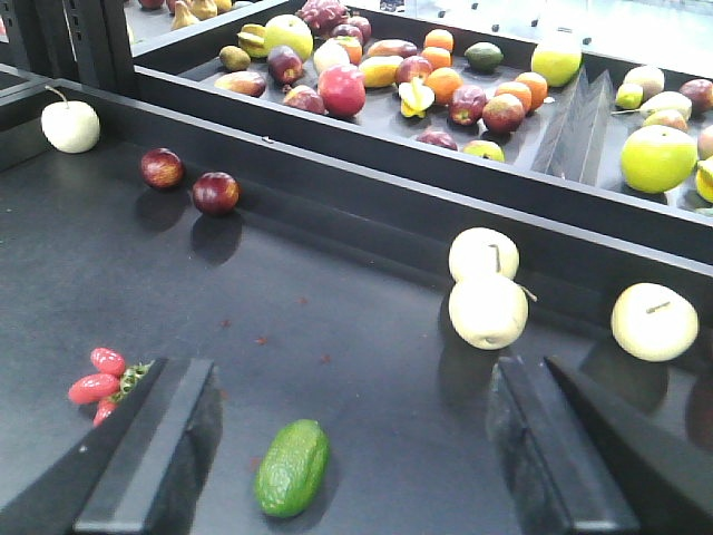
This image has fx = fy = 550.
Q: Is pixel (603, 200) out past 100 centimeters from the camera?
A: No.
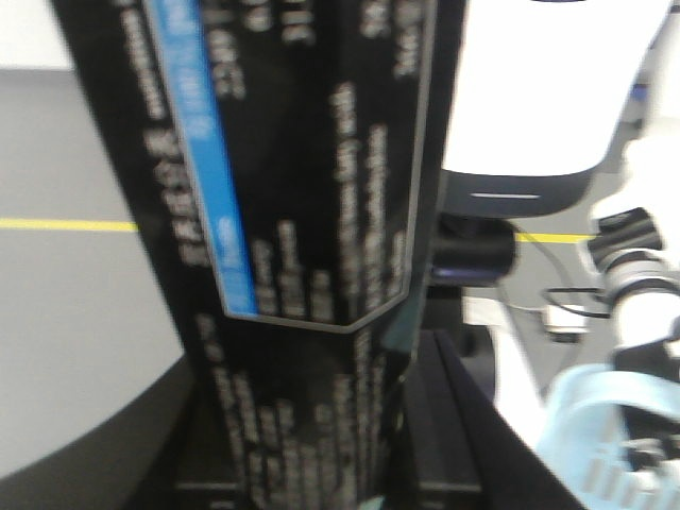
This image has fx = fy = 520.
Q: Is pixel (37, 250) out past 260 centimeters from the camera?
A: No.
